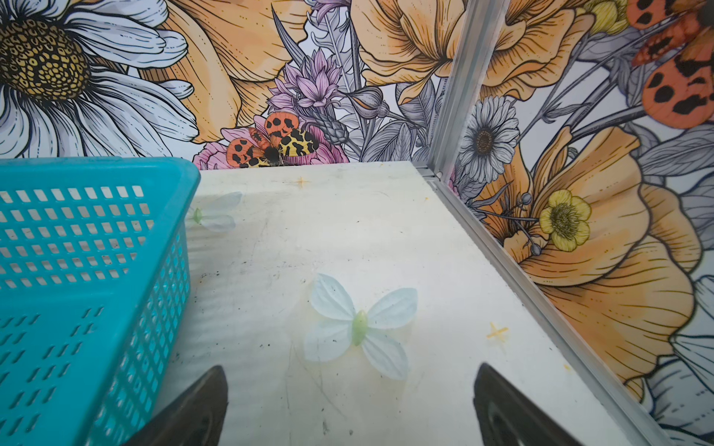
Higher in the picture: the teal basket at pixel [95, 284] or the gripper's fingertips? The teal basket at pixel [95, 284]
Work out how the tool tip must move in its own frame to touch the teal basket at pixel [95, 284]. Left 22.4 cm, down 4.7 cm, forward 12.1 cm
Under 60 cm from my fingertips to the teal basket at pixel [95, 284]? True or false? True
